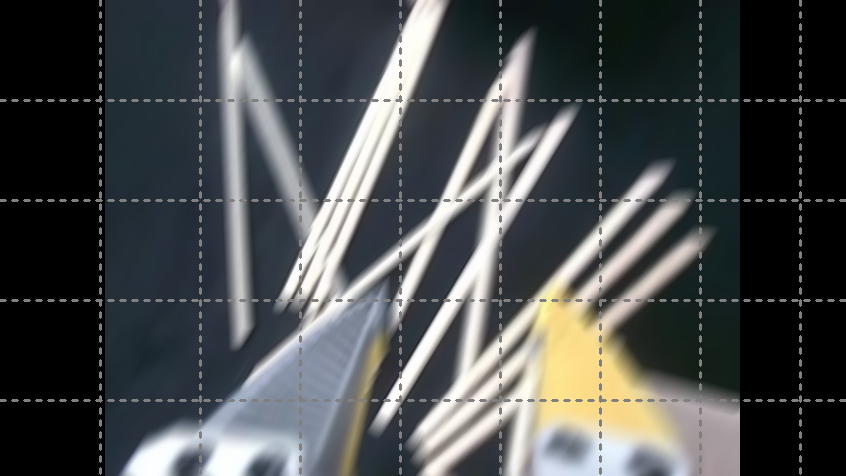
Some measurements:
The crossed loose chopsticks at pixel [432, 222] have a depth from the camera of 0.239 meters.
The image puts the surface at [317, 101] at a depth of 0.249 meters.
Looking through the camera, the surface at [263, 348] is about 0.229 meters away.
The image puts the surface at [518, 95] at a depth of 0.252 meters.
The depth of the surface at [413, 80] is 0.252 meters.
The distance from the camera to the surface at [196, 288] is 0.233 meters.
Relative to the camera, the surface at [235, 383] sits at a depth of 0.227 meters.
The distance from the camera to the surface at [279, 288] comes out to 0.234 meters.
